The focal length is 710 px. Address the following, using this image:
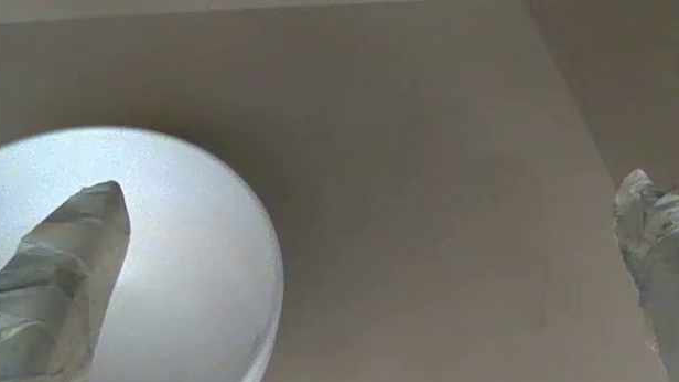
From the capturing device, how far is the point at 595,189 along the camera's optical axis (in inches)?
12.60

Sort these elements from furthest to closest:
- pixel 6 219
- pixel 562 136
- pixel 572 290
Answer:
pixel 562 136 → pixel 572 290 → pixel 6 219

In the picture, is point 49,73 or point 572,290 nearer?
point 572,290

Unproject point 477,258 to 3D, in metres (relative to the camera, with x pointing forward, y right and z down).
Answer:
(0.295, 0.057, 0.029)

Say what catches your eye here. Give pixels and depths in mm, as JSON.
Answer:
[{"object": "dish", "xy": [186, 283], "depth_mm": 252}]

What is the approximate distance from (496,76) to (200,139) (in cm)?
15.1

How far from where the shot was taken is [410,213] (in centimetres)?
31.1

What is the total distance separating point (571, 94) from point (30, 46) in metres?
0.267

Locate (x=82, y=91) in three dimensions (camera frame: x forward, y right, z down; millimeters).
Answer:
(340, -122, -47)

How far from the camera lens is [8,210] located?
243 millimetres

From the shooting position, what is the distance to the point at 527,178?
0.324m

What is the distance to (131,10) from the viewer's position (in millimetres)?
371

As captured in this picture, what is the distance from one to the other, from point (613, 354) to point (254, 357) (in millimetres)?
145

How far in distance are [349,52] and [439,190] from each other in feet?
0.316

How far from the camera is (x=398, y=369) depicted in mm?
261

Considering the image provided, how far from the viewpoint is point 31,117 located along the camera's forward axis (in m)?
0.326

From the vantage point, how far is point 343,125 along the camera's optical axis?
34.2cm

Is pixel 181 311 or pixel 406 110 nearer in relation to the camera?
pixel 181 311
